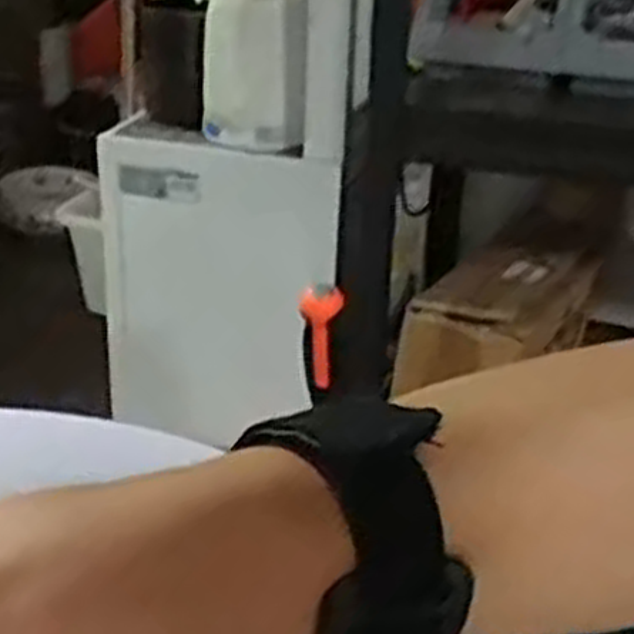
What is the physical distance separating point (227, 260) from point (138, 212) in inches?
4.85

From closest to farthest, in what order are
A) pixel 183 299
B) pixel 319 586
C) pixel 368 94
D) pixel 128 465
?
1. pixel 319 586
2. pixel 128 465
3. pixel 368 94
4. pixel 183 299

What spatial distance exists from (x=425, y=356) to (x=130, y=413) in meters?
0.429

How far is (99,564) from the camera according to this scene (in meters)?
0.191

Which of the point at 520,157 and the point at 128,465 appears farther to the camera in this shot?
the point at 520,157

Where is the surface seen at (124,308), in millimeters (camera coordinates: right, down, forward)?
(-240, -11, 1390)

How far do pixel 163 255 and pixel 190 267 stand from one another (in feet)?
0.125

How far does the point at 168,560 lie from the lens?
193 mm

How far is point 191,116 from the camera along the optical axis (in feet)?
4.224

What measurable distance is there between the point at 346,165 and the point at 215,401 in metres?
0.348

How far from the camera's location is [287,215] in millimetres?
1242

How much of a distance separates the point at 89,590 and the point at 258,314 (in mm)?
1103

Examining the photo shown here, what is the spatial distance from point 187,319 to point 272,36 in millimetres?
335

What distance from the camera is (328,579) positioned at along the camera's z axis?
216mm

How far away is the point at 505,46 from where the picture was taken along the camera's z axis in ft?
4.168

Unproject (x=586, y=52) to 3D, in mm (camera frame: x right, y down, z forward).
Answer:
(279, -274, 1227)

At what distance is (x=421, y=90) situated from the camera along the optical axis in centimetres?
127.1

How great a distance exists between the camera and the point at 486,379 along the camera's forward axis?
0.262 m

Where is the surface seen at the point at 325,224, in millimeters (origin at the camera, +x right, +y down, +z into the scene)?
(8, -99, 1234)

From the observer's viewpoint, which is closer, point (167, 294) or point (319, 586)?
point (319, 586)

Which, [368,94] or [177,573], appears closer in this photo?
[177,573]

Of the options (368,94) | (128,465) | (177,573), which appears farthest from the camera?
(368,94)

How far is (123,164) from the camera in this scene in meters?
1.315
